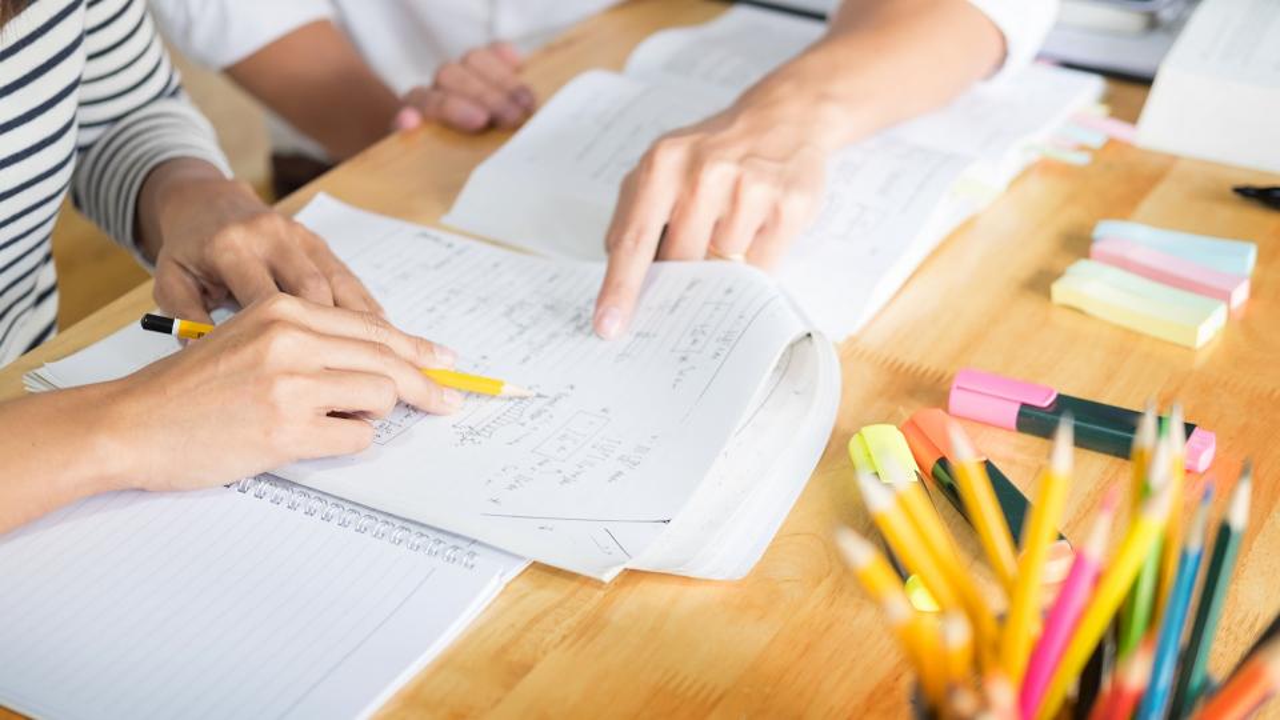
1. So which is further, the blue sticky note at <1186, 246> or the colored pencil at <1035, 558>? Use a full sentence.
From the camera's viewpoint, the farther of the blue sticky note at <1186, 246> and the colored pencil at <1035, 558> is the blue sticky note.
2. Which is the closer of the two, the yellow sticky note at <1140, 303> or the orange highlighter at <1006, 491>? Use a full sentence.
Depth-wise, of the yellow sticky note at <1140, 303> and the orange highlighter at <1006, 491>, the nearer is the orange highlighter.
3. Can I get the width of the colored pencil at <1035, 558>? Use a full sentence.
The real-world width of the colored pencil at <1035, 558> is close to 7mm.
4. How long is it, the yellow sticky note at <1140, 303>? Use a full sentence.
At full length, the yellow sticky note at <1140, 303> measures close to 82mm.
5. What is the length of the pink highlighter at <1052, 407> at its widest or tallest, whichever is longer? Use a full sentence.
From one end to the other, the pink highlighter at <1052, 407> is roughly 118mm.
